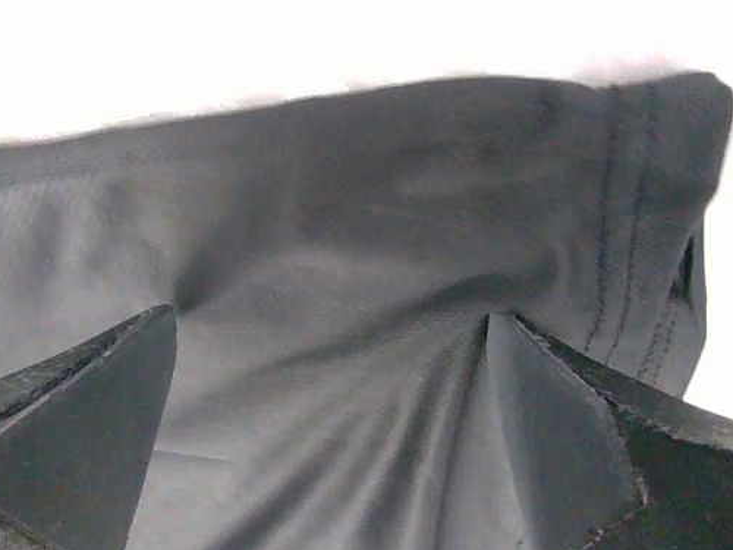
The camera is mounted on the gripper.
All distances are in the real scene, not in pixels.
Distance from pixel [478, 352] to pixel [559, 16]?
0.082 m.

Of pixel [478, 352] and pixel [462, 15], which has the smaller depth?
Pixel [462, 15].

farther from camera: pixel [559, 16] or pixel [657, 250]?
Pixel [657, 250].

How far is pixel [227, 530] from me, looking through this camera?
0.190 m.

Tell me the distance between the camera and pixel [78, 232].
0.138 m.

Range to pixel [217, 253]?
0.138 m.

